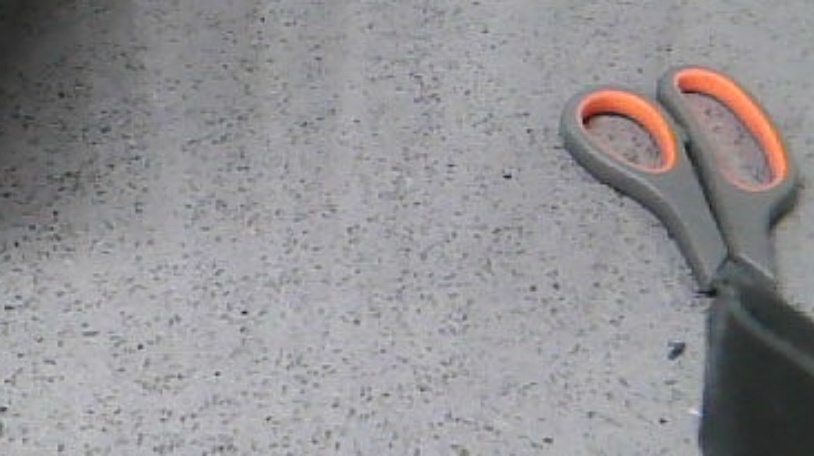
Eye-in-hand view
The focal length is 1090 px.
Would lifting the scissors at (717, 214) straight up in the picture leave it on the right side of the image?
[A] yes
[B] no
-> [A] yes
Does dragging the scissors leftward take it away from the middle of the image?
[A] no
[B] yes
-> [A] no
